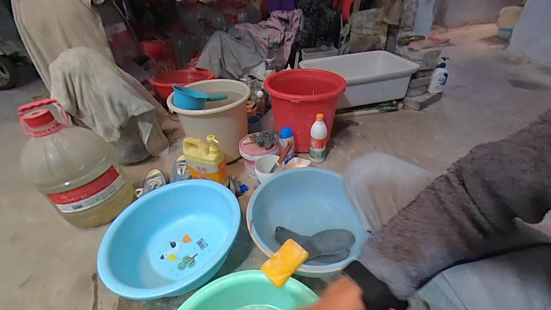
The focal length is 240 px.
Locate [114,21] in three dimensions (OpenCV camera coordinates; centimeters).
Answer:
(-83.7, -69.5, 124.3)

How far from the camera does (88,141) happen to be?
0.758 m

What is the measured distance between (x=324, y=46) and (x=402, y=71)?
0.626m

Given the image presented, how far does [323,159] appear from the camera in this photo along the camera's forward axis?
104.1cm

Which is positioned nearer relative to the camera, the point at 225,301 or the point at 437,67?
the point at 225,301

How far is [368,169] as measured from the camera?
1.254 ft

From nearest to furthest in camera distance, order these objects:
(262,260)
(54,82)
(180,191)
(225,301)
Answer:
(225,301) → (262,260) → (180,191) → (54,82)

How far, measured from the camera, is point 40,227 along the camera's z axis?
85.7 centimetres

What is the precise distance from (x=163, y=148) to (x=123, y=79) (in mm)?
350

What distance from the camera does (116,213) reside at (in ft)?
2.827

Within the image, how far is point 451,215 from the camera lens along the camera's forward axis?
11.04 inches

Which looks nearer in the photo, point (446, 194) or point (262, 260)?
point (446, 194)

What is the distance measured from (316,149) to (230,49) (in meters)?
0.932

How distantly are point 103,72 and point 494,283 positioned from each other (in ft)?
4.001

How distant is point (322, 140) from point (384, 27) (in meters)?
1.056

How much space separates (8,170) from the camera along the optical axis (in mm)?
1183

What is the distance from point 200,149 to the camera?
832 mm

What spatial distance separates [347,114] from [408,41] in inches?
21.01

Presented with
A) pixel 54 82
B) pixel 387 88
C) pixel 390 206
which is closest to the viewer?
pixel 390 206

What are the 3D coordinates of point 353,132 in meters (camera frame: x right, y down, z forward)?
(0.396, -0.114, 1.217)

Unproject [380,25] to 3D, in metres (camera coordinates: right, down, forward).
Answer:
(0.658, -0.812, 1.506)

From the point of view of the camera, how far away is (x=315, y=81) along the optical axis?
1150 mm
